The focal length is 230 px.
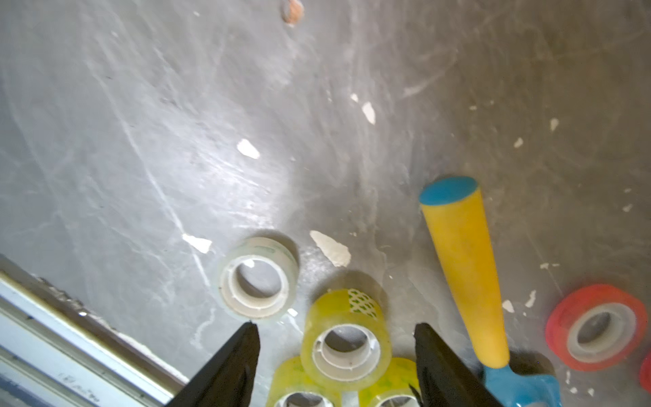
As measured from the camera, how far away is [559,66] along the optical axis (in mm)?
105

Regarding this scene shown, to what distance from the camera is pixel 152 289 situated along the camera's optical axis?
128mm

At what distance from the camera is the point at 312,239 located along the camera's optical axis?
0.405 ft

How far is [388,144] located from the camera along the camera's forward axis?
11.2 centimetres

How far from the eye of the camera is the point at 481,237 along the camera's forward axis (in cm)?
10.1

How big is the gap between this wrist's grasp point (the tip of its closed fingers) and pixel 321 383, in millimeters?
54

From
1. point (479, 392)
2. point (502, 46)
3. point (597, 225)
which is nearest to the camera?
point (479, 392)

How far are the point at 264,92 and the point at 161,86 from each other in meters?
0.046

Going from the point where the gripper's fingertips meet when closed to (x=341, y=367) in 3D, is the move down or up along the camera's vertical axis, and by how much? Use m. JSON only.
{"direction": "down", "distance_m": 0.039}

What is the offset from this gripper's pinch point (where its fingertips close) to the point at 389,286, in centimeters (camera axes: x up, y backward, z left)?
(0.7, -3.6, -3.2)

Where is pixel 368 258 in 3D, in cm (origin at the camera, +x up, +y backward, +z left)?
(-2.8, -12.7, -2.0)

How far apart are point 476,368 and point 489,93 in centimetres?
15.3

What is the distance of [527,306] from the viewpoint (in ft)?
0.448

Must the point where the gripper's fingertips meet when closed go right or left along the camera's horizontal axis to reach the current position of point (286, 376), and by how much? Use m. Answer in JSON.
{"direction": "left", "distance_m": 0.028}

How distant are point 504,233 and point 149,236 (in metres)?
0.190

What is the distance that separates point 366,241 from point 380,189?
2.7 centimetres

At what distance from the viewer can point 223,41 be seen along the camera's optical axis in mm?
100

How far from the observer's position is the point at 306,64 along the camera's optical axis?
103 millimetres

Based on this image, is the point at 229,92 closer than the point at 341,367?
Yes

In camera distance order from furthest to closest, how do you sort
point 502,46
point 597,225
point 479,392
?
point 597,225
point 502,46
point 479,392

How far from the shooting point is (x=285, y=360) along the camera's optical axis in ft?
0.469

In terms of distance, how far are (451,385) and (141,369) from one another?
0.175 meters

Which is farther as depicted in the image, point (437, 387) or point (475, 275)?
point (475, 275)

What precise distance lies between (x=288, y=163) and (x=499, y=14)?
0.112 m

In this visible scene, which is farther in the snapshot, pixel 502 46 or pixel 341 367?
pixel 341 367

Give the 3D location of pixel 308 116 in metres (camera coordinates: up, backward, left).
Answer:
(0.039, -0.108, 0.011)

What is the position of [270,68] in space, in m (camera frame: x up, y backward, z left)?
(0.057, -0.103, 0.028)
